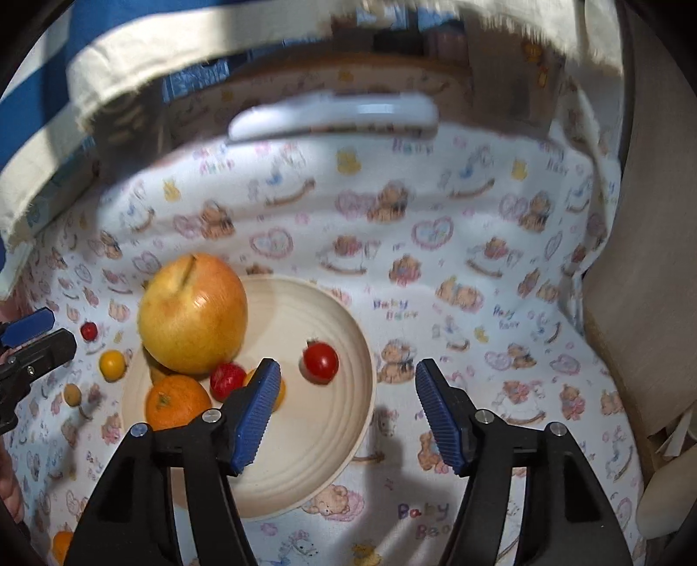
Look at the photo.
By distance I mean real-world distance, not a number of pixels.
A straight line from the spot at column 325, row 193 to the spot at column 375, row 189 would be thirty-four millimetres long.
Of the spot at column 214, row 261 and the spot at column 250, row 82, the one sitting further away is the spot at column 250, row 82.
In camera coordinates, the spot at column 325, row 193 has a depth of one hundred seventy-three millimetres.
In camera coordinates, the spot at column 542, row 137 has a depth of one hundred fifty-two millimetres.
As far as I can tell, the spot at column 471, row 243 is two hundred ten millimetres from the camera.
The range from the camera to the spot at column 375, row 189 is one hundred seventy-three millimetres.
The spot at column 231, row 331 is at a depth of one hundred sixty-four millimetres.
